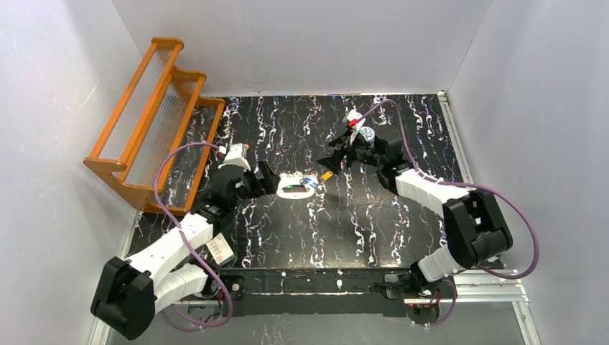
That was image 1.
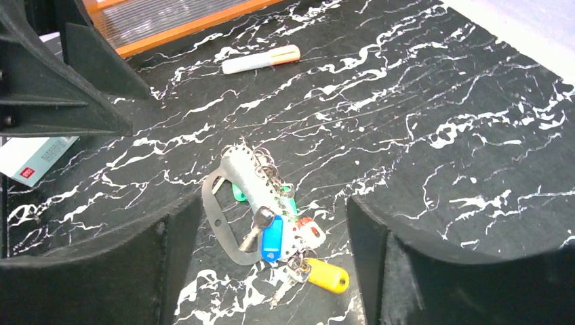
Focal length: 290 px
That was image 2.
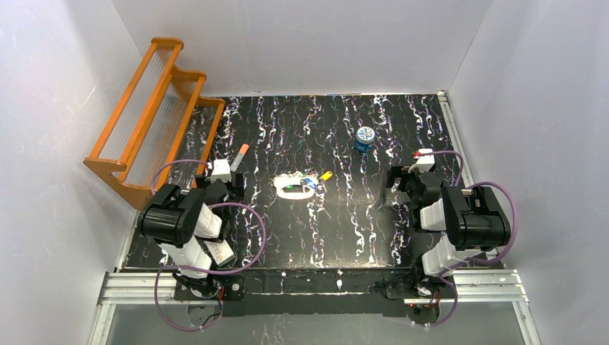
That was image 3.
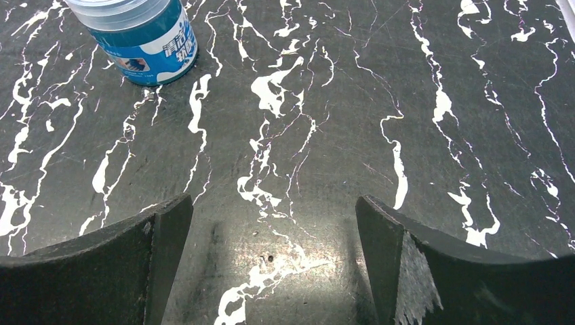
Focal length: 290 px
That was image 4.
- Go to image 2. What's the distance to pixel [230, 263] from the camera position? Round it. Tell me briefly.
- Its depth is about 31 cm.
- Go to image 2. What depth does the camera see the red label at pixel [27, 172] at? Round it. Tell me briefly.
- About 38 cm.
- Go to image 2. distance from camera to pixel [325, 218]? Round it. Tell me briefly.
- Roughly 32 cm from the viewpoint.
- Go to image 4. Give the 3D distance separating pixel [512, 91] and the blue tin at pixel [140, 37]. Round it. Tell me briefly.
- That's roughly 26 cm.
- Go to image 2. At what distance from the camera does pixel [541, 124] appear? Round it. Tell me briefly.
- 34 cm.
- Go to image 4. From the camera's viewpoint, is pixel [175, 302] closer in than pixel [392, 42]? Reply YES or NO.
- YES
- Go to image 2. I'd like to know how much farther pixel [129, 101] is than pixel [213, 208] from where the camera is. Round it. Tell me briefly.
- By about 11 cm.
